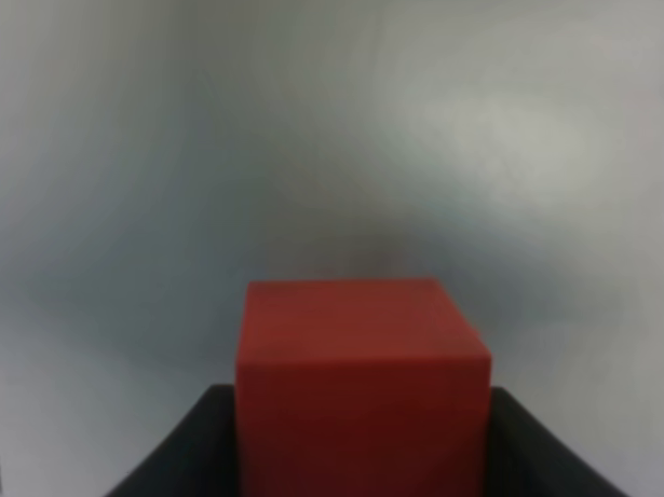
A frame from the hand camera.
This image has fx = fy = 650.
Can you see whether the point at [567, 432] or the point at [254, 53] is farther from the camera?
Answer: the point at [567, 432]
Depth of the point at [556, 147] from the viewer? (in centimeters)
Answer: 16.5cm
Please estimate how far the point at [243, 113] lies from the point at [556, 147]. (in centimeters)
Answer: 7.9cm
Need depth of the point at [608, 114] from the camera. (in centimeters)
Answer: 16.2cm
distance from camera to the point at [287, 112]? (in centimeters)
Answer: 16.3cm
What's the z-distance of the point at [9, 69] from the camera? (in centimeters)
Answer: 16.5cm
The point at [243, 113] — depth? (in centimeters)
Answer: 16.4cm
